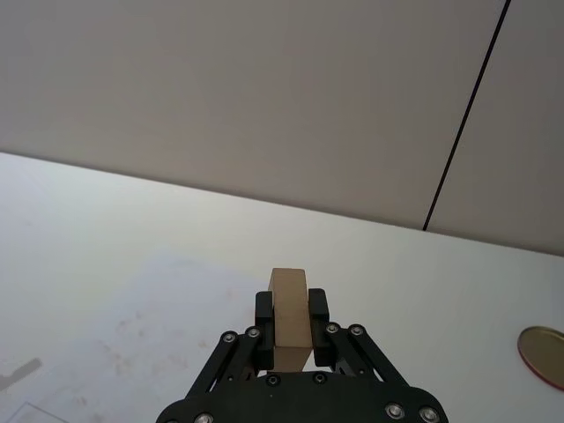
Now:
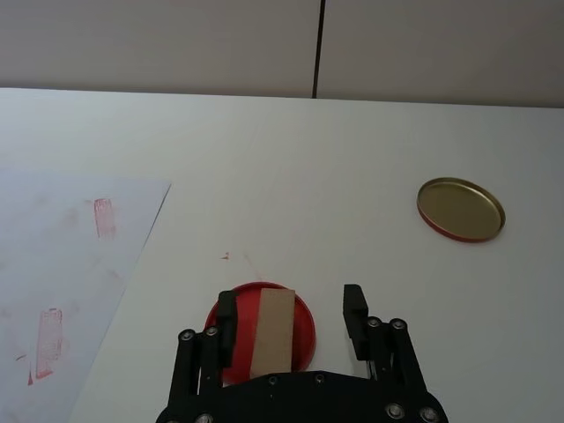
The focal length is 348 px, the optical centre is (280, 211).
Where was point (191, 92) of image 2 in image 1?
[325, 208]
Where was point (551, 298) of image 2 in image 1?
out of view
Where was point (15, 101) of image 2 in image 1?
[198, 198]
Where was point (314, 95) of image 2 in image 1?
[424, 227]
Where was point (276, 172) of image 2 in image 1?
[396, 293]
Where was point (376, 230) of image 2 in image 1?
[481, 362]
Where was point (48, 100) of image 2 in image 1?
[220, 201]
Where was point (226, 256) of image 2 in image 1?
hidden
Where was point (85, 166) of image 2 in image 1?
[251, 262]
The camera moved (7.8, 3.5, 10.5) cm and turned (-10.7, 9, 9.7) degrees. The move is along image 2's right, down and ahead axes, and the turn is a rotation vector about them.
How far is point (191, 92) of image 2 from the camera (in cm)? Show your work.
Same point in image 1: (325, 208)
Lens distortion: small
Without the rotation = (325, 208) rotated by (10.7, -9, -9.7) degrees = (264, 140)
Shift in x = 264 - 191 = 73 px
Pixels from centre = 264 - 280 = -16 px
Depth = (focal length * move right - pixels from centre * move ahead) / shift = (348 * 7.8 - (-16) * 10.5) / 73 = (2714.4 - (-168)) / 73 = 2882.4 / 73 = 39.5 cm
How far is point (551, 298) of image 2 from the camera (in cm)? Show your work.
Same point in image 1: out of view, so can't triangulate
Depth: about 22.9 cm
